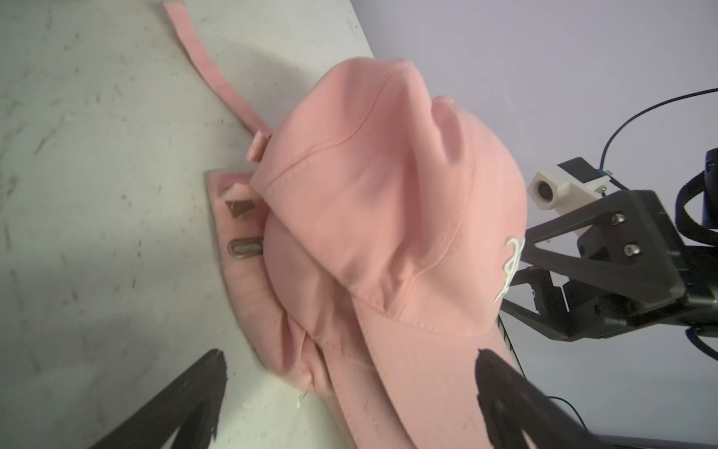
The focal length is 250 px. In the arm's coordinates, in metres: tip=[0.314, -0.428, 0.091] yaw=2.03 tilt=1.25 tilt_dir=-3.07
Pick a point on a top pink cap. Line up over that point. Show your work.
Top pink cap: at (389, 202)
Going straight down, the gripper lands at: (254, 377)
Gap right in the picture ≈ 0.001 m
Gap up in the picture ≈ 0.063 m
Picture right, in the arm's axes = (cos(yaw), sin(yaw)) = (cos(2.03), sin(2.03)) = (-0.443, 0.896)
Picture up, in the arm's axes = (-sin(yaw), cos(yaw)) = (-0.896, -0.443)
Move = gap right * picture right + gap up * picture up = 0.001 * (-0.443, 0.896) + 0.063 * (-0.896, -0.443) = (-0.057, -0.027) m
Goal = tip + move = (0.314, -0.428) + (-0.057, -0.027) = (0.257, -0.455) m
Length of the move = sqrt((-0.057)^2 + (-0.027)^2) = 0.063 m
Lined up before the move (within 0.02 m)? 0.063 >= 0.02, so no
